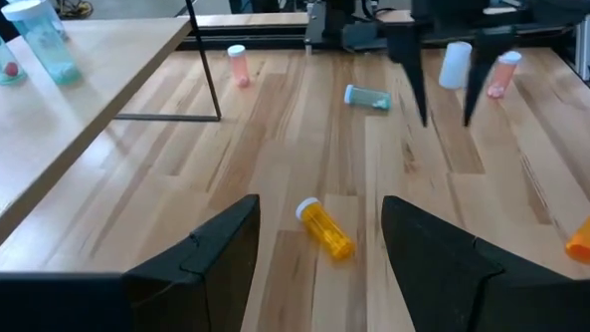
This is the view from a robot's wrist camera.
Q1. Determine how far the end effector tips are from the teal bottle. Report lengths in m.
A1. ~0.364 m.

